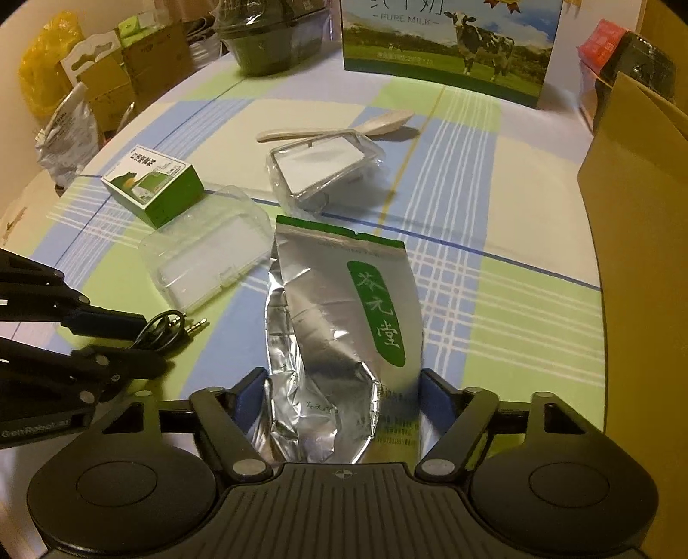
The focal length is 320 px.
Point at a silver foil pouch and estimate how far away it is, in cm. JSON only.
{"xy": [342, 309], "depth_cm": 12.0}
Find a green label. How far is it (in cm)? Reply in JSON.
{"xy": [369, 282], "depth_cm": 13.4}
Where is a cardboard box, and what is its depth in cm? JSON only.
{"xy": [151, 183], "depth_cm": 22.2}
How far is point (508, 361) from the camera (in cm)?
16.4
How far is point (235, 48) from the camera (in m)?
0.335
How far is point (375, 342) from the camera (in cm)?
11.4
